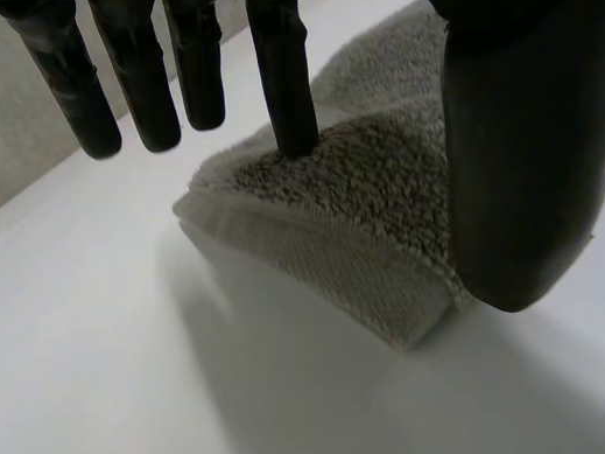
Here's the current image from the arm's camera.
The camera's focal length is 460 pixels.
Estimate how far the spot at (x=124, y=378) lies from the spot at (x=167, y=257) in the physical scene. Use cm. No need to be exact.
Estimated: 8 cm.
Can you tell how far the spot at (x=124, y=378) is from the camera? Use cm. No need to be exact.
Estimated at 19 cm.
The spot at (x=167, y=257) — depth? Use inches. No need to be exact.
About 10 in.
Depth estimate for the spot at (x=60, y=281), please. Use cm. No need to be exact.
Approximately 31 cm.
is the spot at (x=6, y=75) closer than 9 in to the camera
no
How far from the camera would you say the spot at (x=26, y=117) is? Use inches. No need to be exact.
Roughly 23 in from the viewpoint.
